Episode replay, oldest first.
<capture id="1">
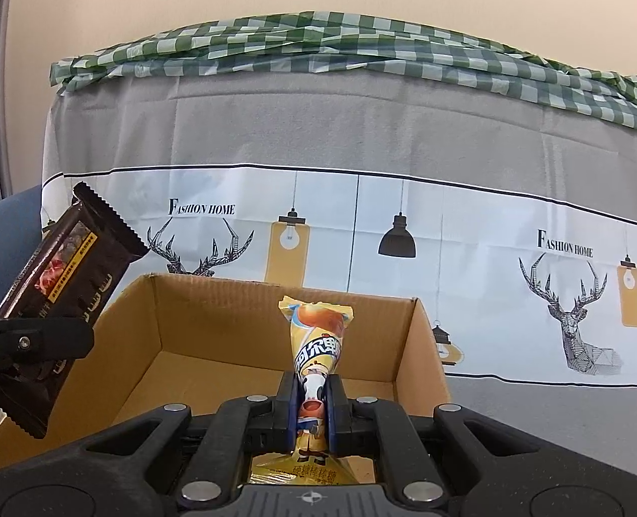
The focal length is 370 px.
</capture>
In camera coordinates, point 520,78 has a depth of 53.1 centimeters.
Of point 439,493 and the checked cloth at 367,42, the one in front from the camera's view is point 439,493.
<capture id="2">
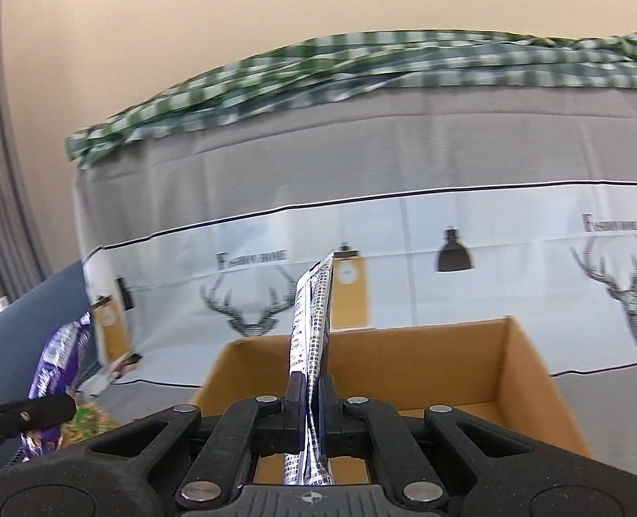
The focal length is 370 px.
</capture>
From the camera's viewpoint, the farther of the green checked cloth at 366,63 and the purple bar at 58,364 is the green checked cloth.
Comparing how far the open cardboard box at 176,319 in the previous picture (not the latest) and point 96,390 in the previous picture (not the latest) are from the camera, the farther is the open cardboard box at 176,319 in the previous picture (not the latest).
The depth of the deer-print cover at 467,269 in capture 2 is 53.8 centimeters.
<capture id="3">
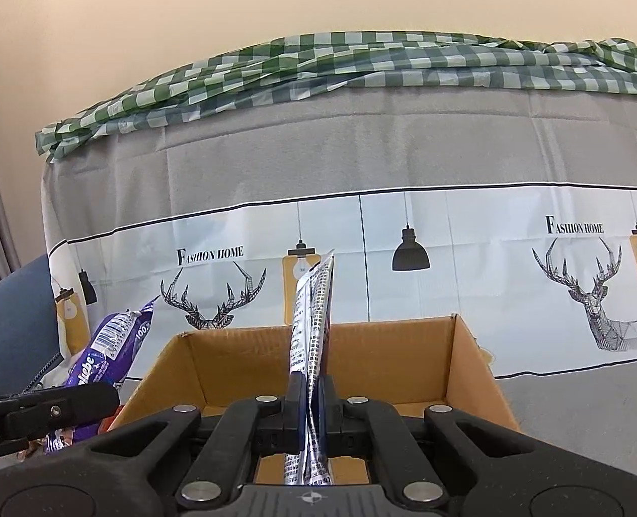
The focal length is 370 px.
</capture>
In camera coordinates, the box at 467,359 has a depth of 29.5 centimeters.
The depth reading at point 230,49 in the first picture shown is 53.8 centimeters.
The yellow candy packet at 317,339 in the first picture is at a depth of 13.9 centimeters.
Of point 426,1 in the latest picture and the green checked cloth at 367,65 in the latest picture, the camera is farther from point 426,1 in the latest picture.
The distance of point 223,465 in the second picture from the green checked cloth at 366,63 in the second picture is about 60.9 centimeters.
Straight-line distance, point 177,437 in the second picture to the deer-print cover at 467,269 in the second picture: 53.2 centimeters.
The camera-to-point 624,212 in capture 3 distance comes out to 50.3 centimeters.
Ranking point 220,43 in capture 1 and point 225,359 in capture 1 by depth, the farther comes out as point 220,43 in capture 1.
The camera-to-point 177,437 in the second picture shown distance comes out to 7.3 centimeters.
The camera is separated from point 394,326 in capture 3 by 33.6 centimeters.
